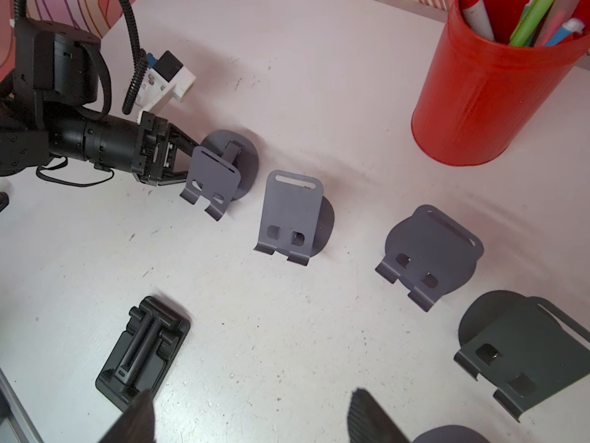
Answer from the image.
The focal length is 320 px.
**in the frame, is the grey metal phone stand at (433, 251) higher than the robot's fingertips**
yes

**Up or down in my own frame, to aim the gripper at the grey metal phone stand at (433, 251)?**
down

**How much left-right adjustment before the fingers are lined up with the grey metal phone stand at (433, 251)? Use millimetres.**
right by 157

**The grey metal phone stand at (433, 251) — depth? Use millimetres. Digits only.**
285

